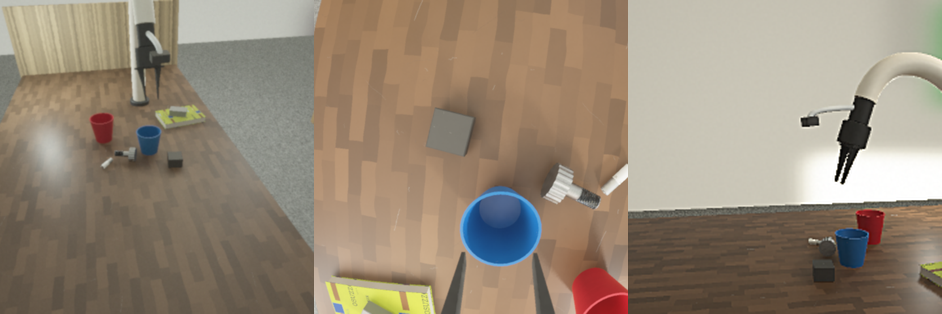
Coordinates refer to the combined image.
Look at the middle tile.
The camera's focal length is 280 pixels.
does the cup @ (500,228) sit closer to the lens than the bolt @ (561,186) does
(yes/no)
no
Taking the block @ (451,131) as the closer one, how much farther is the spot at pixel (404,188)?
50 mm
Is the spot at pixel (359,104) in excess of 900 mm from the lens? (yes/no)
no
Depth of the spot at pixel (513,1) from the viewer?
329 mm
Estimate how far from the lens the battery @ (617,179) is.
332 mm
I'm checking: the spot at pixel (558,233) further than 600 mm from the camera? (yes/no)
no
How far is the cup @ (500,228) away from the bolt @ (561,186)?
106 mm
